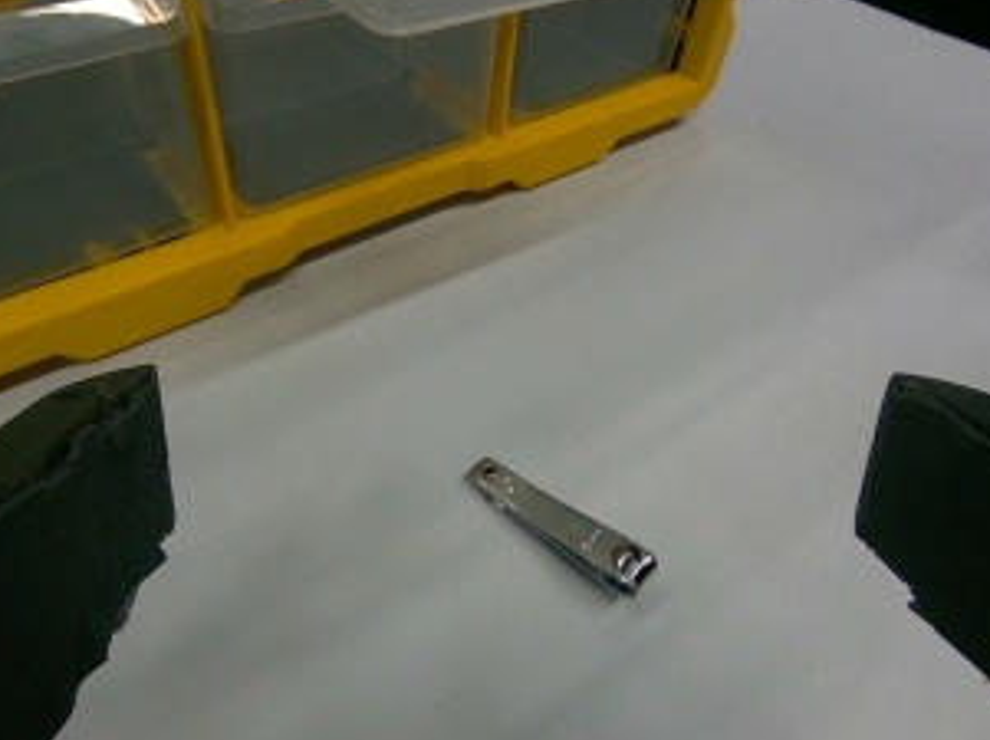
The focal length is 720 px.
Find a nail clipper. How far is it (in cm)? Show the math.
Location: (557, 524)
Edges: (469, 477), (642, 578)
Size in the image = √((642 − 469)² + (578 − 477)²) = 200 px
True size ≈ 5.5 cm
Distance from the camera = focal length × true size / size in the image = 720 × 5.5 / 200 = 19.8 cm
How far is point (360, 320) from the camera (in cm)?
25.4
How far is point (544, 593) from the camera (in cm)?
18.8
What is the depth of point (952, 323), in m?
0.274
